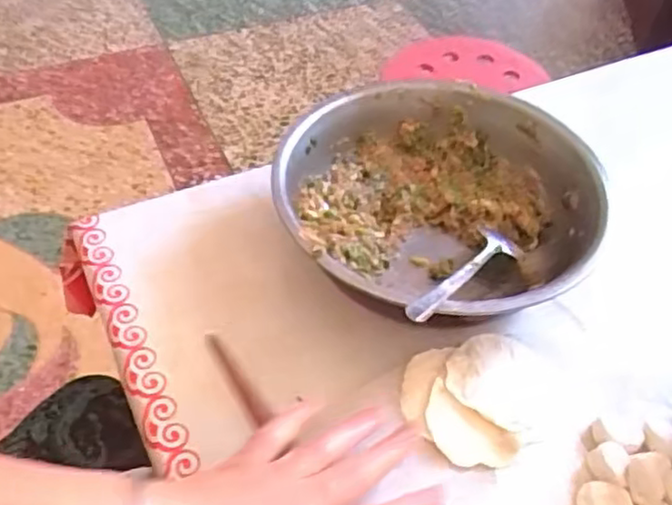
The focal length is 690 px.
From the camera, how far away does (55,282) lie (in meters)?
1.286

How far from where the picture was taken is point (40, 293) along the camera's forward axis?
126.3 centimetres

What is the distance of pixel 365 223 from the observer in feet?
1.802

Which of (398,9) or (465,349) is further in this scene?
(398,9)

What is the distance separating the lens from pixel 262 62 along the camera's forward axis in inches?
72.62

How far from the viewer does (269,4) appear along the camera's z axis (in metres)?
2.024

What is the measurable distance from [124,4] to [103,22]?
0.396 feet

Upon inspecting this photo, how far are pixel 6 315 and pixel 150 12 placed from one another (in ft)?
3.364

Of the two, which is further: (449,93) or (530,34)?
(530,34)

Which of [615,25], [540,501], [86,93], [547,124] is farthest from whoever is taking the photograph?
[615,25]

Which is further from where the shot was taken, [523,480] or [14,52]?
[14,52]

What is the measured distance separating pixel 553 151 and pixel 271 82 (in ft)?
4.331

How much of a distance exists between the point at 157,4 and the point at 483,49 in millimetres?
1020

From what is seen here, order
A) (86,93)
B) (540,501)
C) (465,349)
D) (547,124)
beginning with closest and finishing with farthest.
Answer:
1. (540,501)
2. (465,349)
3. (547,124)
4. (86,93)

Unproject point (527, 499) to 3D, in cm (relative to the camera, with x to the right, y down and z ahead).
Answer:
(11.2, 14.5, 40.5)

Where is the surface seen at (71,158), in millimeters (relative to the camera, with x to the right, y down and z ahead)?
(-577, -205, 1506)

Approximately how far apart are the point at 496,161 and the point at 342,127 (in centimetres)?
13.6

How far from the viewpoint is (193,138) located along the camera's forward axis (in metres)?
1.608

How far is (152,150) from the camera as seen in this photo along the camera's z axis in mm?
1551

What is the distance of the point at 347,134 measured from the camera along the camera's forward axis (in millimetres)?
591

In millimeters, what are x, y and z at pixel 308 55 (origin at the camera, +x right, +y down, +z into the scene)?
(-74, -527, 1850)

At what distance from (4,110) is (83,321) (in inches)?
26.57

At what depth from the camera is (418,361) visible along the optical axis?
0.464 metres
